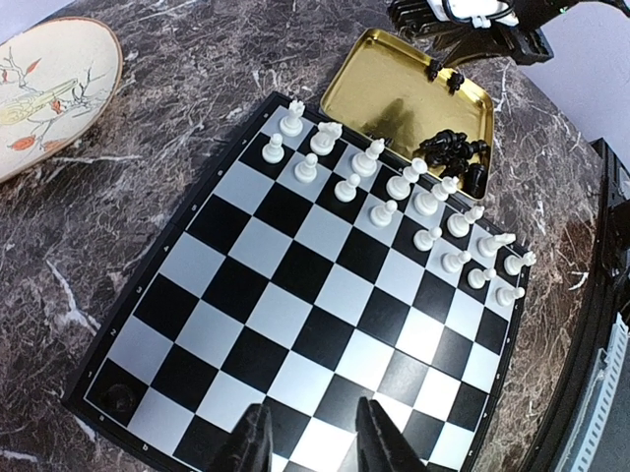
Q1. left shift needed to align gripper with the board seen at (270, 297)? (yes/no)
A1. yes

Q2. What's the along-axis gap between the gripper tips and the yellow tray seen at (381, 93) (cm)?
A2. Around 28.2 centimetres to go.

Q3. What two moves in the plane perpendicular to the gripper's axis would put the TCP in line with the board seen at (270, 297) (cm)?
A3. You'd move 2.6 centimetres left and 3.1 centimetres down.

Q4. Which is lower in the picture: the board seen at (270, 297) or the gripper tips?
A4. In the picture, the gripper tips appear lower than the board seen at (270, 297).

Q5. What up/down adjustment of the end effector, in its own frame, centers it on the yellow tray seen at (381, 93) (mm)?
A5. Move 91 millimetres up.

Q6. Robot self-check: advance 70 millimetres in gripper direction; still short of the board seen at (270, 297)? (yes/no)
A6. yes

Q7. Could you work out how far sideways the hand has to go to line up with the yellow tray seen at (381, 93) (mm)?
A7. Looks like 71 millimetres right.

